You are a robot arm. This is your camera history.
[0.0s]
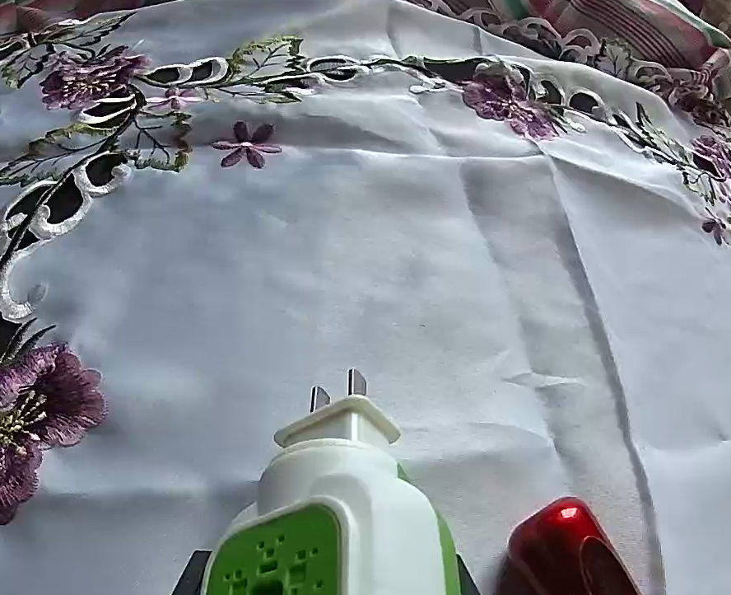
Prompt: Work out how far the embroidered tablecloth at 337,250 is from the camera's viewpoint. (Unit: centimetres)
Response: 17.8 cm

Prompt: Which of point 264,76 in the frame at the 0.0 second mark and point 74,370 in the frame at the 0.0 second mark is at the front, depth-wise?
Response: Point 74,370 in the frame at the 0.0 second mark

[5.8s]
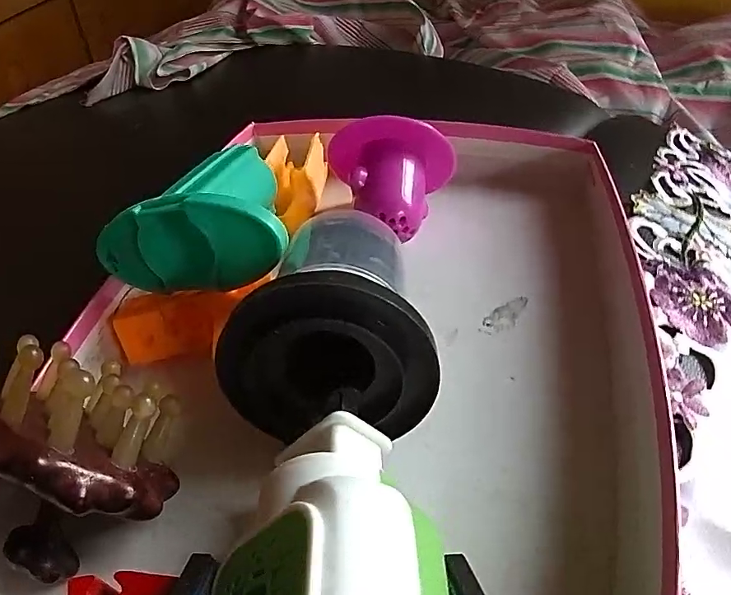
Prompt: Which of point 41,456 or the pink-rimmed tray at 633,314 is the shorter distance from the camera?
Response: Point 41,456

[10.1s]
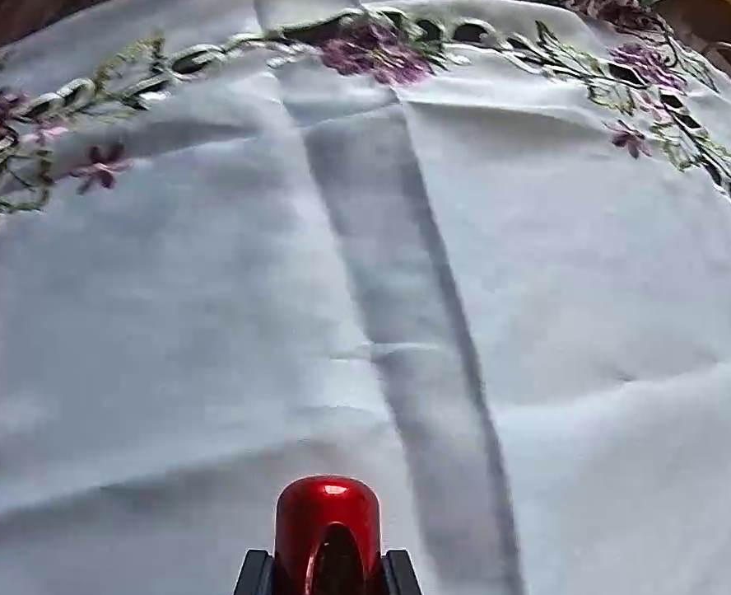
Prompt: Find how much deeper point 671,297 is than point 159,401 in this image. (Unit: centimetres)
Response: 4.4 cm

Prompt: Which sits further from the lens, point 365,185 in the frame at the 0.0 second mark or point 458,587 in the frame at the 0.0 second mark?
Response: Point 365,185 in the frame at the 0.0 second mark

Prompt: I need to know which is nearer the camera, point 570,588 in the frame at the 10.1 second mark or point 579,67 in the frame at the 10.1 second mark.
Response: Point 570,588 in the frame at the 10.1 second mark

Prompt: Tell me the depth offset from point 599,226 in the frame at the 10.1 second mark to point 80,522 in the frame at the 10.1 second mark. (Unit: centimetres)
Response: -8.3 cm

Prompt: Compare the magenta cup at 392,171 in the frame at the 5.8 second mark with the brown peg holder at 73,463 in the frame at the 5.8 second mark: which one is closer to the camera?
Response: The brown peg holder

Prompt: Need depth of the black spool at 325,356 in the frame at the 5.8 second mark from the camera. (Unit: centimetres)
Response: 13.0 cm

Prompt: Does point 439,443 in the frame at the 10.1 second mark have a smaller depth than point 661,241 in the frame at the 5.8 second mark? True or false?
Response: True

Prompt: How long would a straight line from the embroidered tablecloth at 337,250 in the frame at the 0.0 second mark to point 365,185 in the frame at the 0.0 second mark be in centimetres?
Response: 4.0 cm

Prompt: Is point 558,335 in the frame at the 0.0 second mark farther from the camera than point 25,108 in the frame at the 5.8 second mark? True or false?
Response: False

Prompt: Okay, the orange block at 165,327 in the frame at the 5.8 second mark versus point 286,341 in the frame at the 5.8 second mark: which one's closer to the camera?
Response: Point 286,341 in the frame at the 5.8 second mark

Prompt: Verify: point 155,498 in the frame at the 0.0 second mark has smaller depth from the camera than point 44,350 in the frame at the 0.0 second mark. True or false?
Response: True

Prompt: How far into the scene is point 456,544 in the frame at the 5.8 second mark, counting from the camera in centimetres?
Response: 12.2 cm

